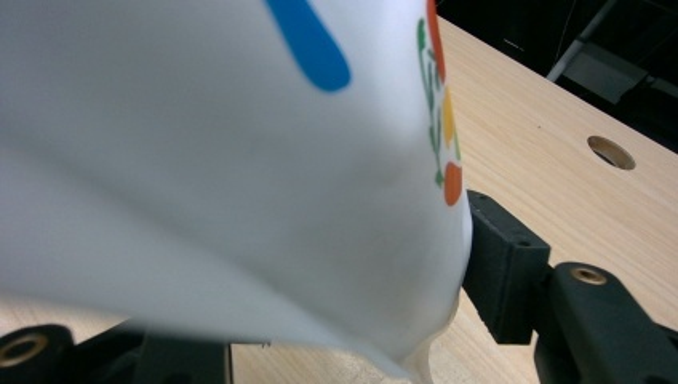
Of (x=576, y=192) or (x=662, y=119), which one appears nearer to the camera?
(x=576, y=192)

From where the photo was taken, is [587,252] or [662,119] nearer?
[587,252]

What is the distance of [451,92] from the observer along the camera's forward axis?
1.158ft

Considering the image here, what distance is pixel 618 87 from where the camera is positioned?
4.252 ft

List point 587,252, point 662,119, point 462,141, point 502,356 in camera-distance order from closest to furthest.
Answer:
point 502,356
point 587,252
point 462,141
point 662,119

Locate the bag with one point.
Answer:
(224, 160)

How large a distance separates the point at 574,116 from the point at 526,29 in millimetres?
1588

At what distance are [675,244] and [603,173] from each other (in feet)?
0.251

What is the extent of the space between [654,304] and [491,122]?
187 mm

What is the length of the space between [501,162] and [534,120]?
3.87 inches

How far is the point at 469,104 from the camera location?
344 mm

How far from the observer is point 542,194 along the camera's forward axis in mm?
280

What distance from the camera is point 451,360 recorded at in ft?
0.580

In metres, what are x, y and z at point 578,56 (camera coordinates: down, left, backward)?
(-0.525, -0.933, -1.343)

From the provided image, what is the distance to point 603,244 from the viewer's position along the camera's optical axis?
10.22 inches

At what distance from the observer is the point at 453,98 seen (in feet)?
1.129

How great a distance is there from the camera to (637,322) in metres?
0.056

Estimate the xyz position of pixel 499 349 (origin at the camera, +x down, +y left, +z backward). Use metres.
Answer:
(0.085, -0.087, -0.186)
